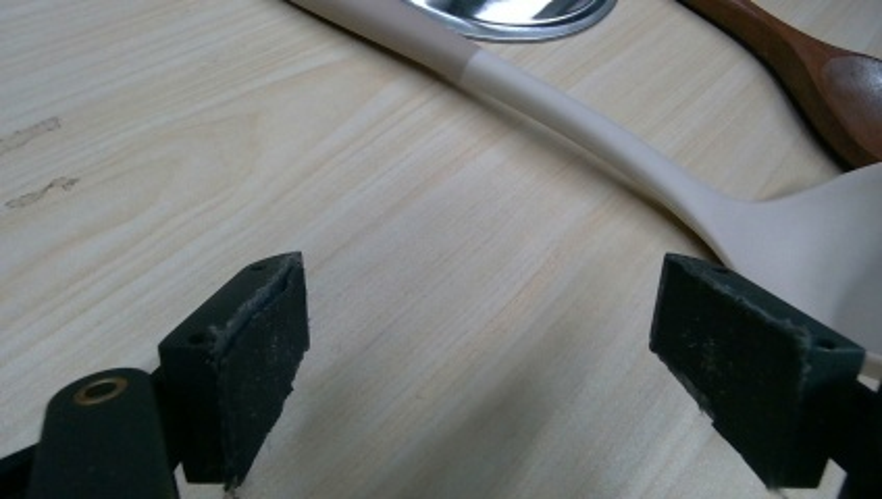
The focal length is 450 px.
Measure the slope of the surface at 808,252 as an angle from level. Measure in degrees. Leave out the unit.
3
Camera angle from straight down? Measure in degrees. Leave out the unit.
30
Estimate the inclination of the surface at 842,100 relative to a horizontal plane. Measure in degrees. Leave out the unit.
3
